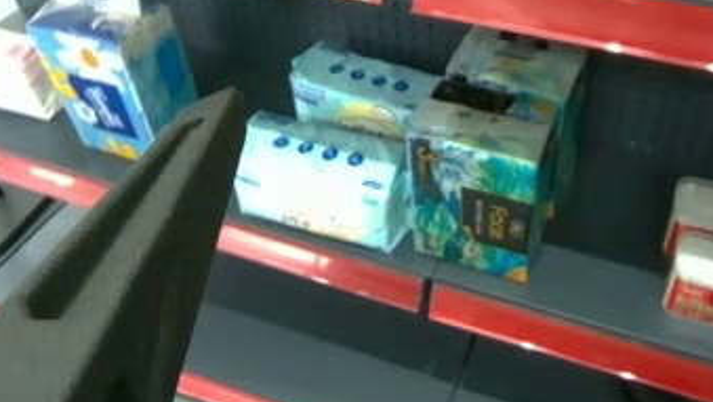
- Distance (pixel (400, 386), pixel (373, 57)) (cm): 60
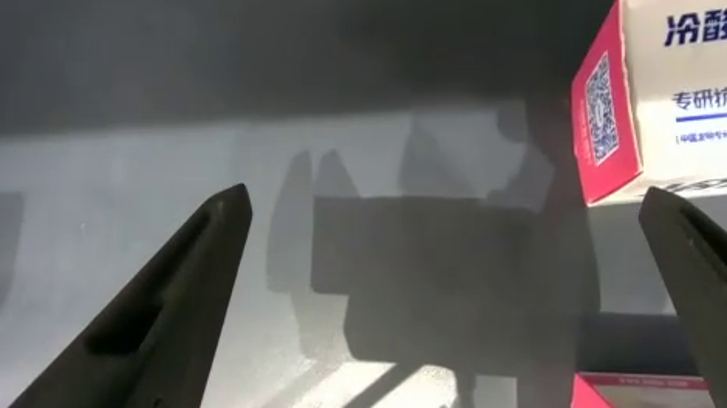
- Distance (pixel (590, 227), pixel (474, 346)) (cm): 6
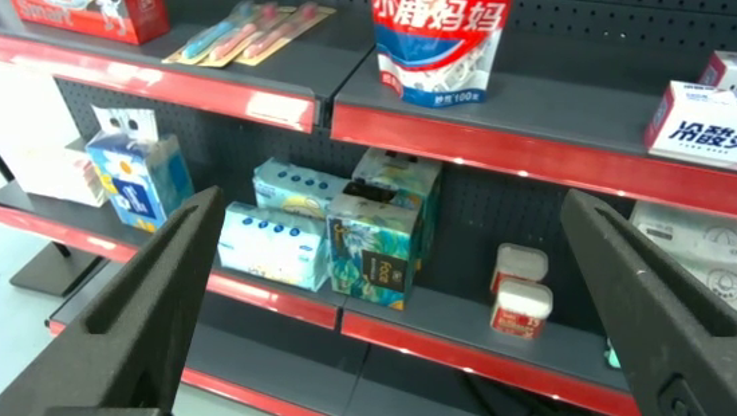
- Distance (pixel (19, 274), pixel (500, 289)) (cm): 170
